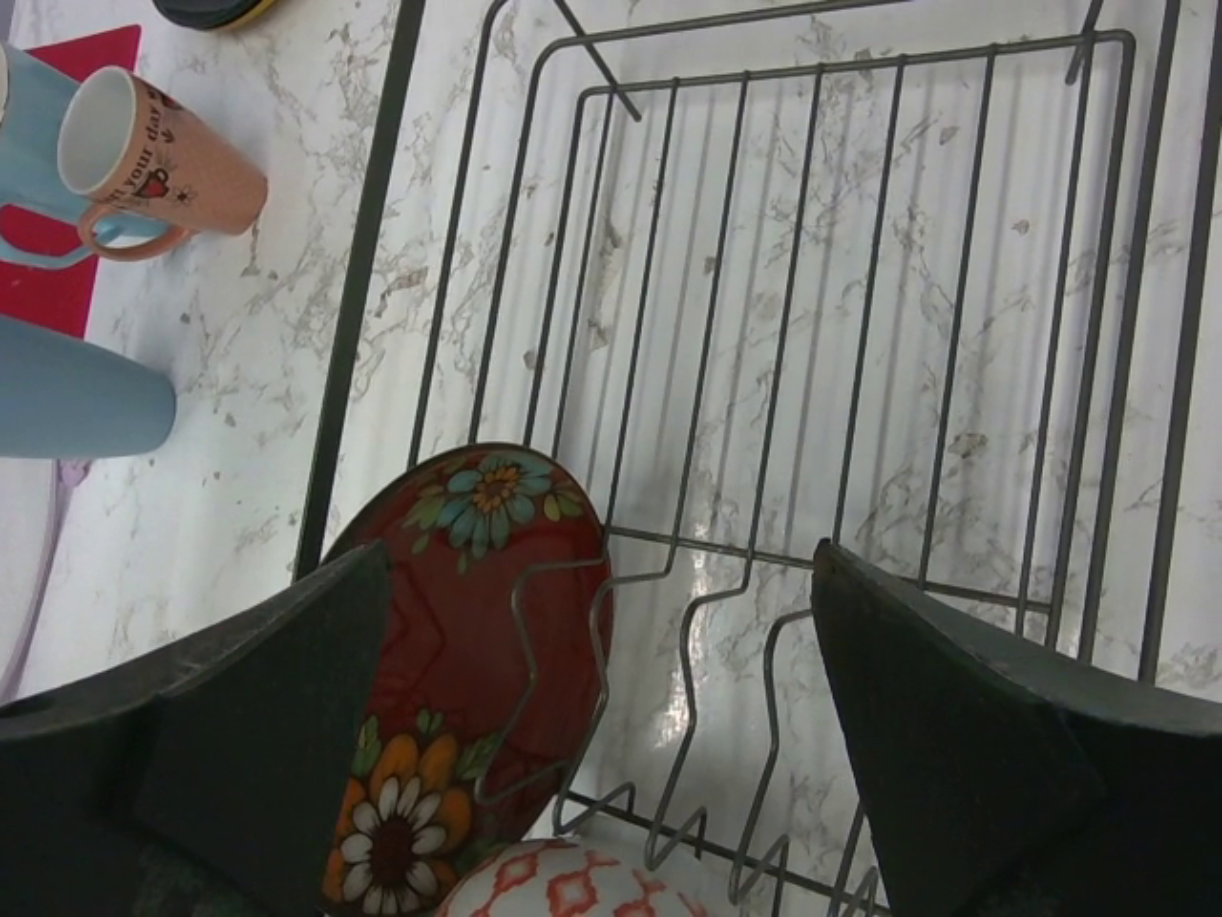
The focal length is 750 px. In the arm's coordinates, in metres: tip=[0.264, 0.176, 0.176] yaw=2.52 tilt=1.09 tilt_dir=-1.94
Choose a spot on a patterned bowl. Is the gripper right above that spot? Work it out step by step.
Patterned bowl: pixel (478, 514)
Going straight down, the gripper lands at: (784, 574)
Gap right in the image: about -0.082 m
Gap up in the image: about 0.020 m
Image right, in the arm's axes = (cos(yaw), sin(yaw)) = (cos(2.52), sin(2.52)) = (-0.813, 0.582)
Image up, in the arm's axes = (-sin(yaw), cos(yaw)) = (-0.582, -0.813)
Move = gap right * image right + gap up * image up = -0.082 * (-0.813, 0.582) + 0.020 * (-0.582, -0.813) = (0.055, -0.064) m
Target = tip + move = (0.264, 0.176) + (0.055, -0.064) = (0.319, 0.112) m
Length of the move = sqrt(0.055^2 + (-0.064)^2) = 0.084 m
Lined up (within 0.02 m)? 0.084 >= 0.02, so no
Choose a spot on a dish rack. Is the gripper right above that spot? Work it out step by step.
Dish rack: pixel (707, 249)
Going straight down, the gripper lands at: (784, 574)
Gap right in the image: about -0.025 m
Gap up in the image: about 0.140 m
Image right, in the arm's axes = (cos(yaw), sin(yaw)) = (cos(2.52), sin(2.52)) = (-0.813, 0.582)
Image up, in the arm's axes = (-sin(yaw), cos(yaw)) = (-0.582, -0.813)
Move = gap right * image right + gap up * image up = -0.025 * (-0.813, 0.582) + 0.140 * (-0.582, -0.813) = (-0.061, -0.128) m
Target = tip + move = (0.264, 0.176) + (-0.061, -0.128) = (0.203, 0.048) m
Length of the move = sqrt((-0.061)^2 + (-0.128)^2) = 0.142 m
Lined up (within 0.02 m)? 0.142 >= 0.02, so no
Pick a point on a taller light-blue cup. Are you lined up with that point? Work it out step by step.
Taller light-blue cup: pixel (35, 94)
Going straight down, the gripper lands at: (784, 574)
Gap right in the image: about -0.358 m
Gap up in the image: about 0.256 m
Image right, in the arm's axes = (cos(yaw), sin(yaw)) = (cos(2.52), sin(2.52)) = (-0.813, 0.582)
Image up, in the arm's axes = (-sin(yaw), cos(yaw)) = (-0.582, -0.813)
Move = gap right * image right + gap up * image up = -0.358 * (-0.813, 0.582) + 0.256 * (-0.582, -0.813) = (0.142, -0.416) m
Target = tip + move = (0.264, 0.176) + (0.142, -0.416) = (0.406, -0.240) m
Length of the move = sqrt(0.142^2 + (-0.416)^2) = 0.440 m
Lined up (within 0.02 m)? 0.440 >= 0.02, so no
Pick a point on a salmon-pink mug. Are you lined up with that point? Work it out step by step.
Salmon-pink mug: pixel (138, 153)
Going straight down, the gripper lands at: (784, 574)
Gap right in the image: about -0.294 m
Gap up in the image: about 0.215 m
Image right, in the arm's axes = (cos(yaw), sin(yaw)) = (cos(2.52), sin(2.52)) = (-0.813, 0.582)
Image up, in the arm's axes = (-sin(yaw), cos(yaw)) = (-0.582, -0.813)
Move = gap right * image right + gap up * image up = -0.294 * (-0.813, 0.582) + 0.215 * (-0.582, -0.813) = (0.114, -0.346) m
Target = tip + move = (0.264, 0.176) + (0.114, -0.346) = (0.378, -0.170) m
Length of the move = sqrt(0.114^2 + (-0.346)^2) = 0.364 m
Lined up (within 0.02 m)? 0.364 >= 0.02, so no
